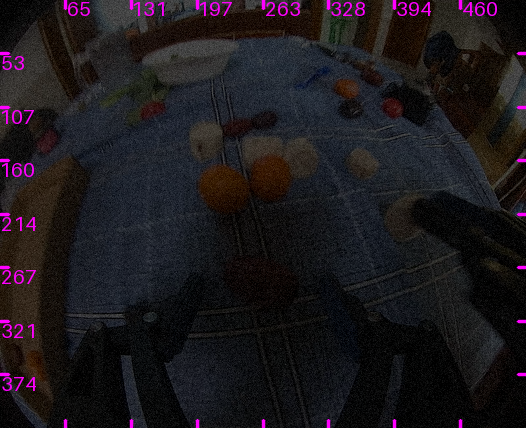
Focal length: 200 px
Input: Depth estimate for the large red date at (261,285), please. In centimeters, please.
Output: roughly 11 centimeters
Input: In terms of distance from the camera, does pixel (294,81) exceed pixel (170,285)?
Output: yes
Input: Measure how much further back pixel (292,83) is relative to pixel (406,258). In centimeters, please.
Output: roughly 11 centimeters
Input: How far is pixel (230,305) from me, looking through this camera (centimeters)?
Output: roughly 12 centimeters
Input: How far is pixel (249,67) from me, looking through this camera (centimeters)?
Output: roughly 26 centimeters
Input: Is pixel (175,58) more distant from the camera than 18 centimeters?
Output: yes
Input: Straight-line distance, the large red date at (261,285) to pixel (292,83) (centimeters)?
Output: roughly 27 centimeters
